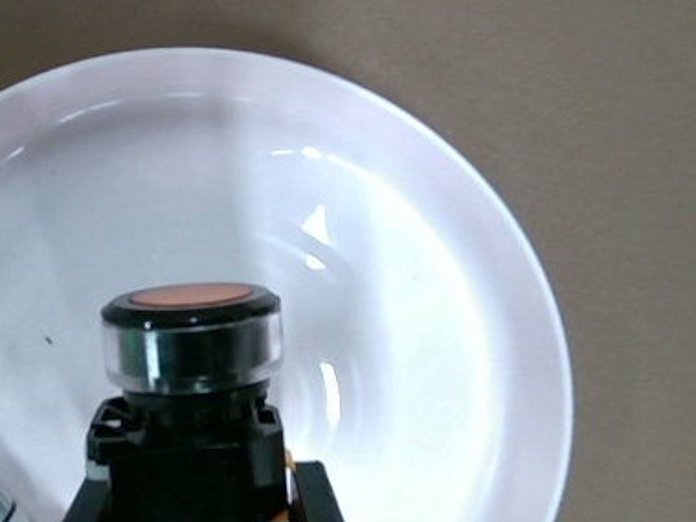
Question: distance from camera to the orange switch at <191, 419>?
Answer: Maybe 12.9 centimeters.

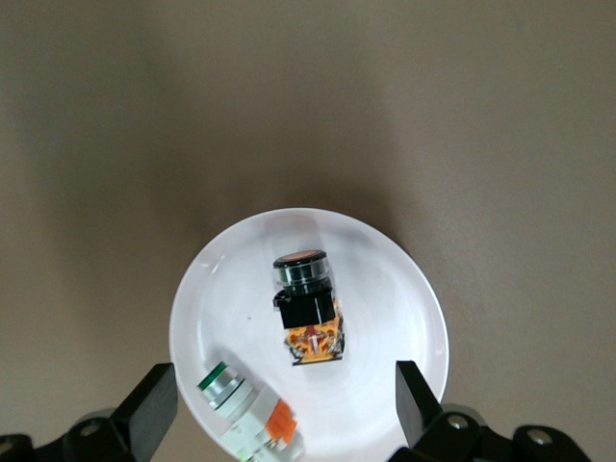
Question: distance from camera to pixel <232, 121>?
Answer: Maybe 25.5 centimeters.

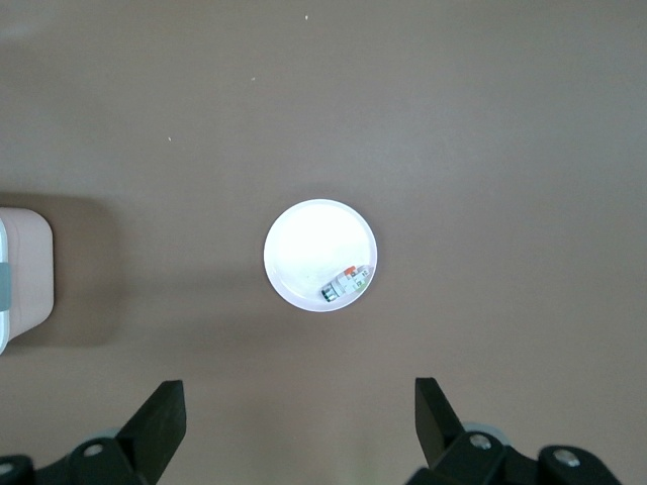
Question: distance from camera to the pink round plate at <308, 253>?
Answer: Maybe 64.8 centimeters.

